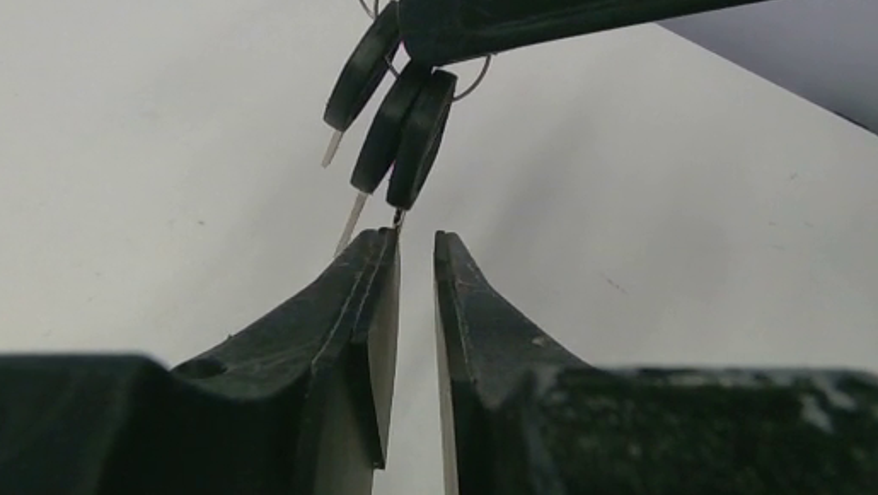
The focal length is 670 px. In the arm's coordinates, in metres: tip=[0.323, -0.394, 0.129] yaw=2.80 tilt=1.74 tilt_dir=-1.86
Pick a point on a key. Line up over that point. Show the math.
Key: pixel (369, 62)
Where the gripper would land: (414, 239)
Gap right in the picture: about -0.019 m
Gap up in the picture: about 0.009 m
Picture right, in the arm's axes = (cos(yaw), sin(yaw)) = (cos(2.80), sin(2.80)) = (-0.942, 0.335)
Picture up, in the arm's axes = (-sin(yaw), cos(yaw)) = (-0.335, -0.942)
Move = gap right * picture right + gap up * picture up = -0.019 * (-0.942, 0.335) + 0.009 * (-0.335, -0.942) = (0.015, -0.015) m
Target = tip + move = (0.323, -0.394) + (0.015, -0.015) = (0.338, -0.409) m
Length of the move = sqrt(0.015^2 + (-0.015)^2) = 0.021 m
Lined up before the move (within 0.02 m)? 0.021 >= 0.02, so no
